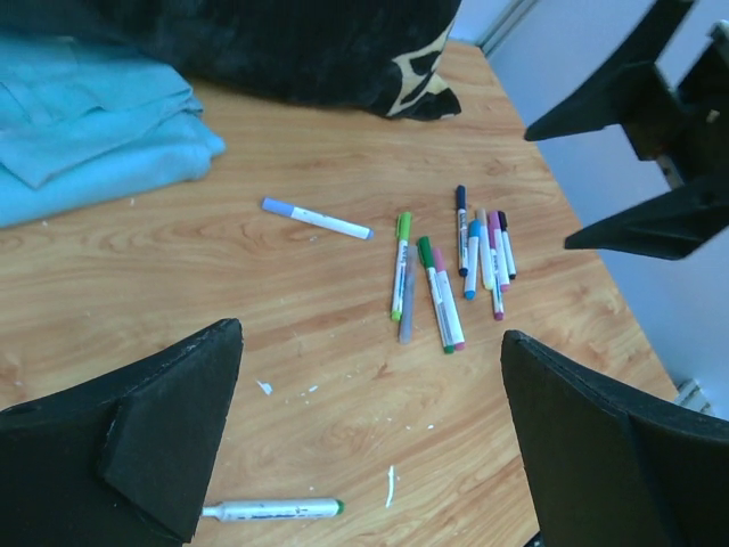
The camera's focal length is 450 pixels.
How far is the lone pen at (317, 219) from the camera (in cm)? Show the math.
Physical span: about 12.2 cm
Endpoints: (262, 203), (372, 235)
Span in pixels = sqrt((372 - 262)^2 + (235 - 203)^2) = 115 px
Distance = focal length * physical span / span in pixels = 450 * 12.2 / 115 = 47.7 cm
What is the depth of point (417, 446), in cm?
41.3
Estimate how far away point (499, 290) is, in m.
0.558
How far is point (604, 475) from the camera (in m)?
0.081
